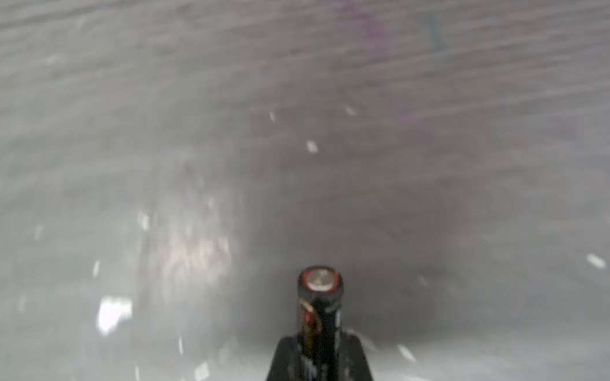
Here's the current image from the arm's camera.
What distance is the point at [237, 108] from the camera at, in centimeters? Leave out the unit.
8.8
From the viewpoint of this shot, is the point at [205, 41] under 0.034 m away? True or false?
false
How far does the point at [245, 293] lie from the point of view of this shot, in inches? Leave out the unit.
4.1
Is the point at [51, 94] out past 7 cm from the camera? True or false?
true
